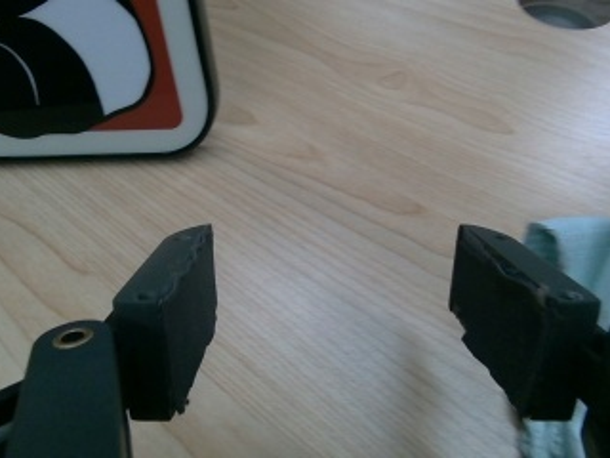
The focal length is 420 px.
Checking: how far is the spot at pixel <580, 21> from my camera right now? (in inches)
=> It's roughly 8.3 in from the lens.
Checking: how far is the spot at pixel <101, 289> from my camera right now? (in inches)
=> It's roughly 5.8 in from the lens.
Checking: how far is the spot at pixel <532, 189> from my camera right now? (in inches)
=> It's roughly 6.3 in from the lens.
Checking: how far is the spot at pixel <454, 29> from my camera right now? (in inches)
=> It's roughly 8.4 in from the lens.
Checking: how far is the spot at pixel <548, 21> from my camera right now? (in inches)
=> It's roughly 8.3 in from the lens.
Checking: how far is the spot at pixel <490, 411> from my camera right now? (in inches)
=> It's roughly 4.8 in from the lens.
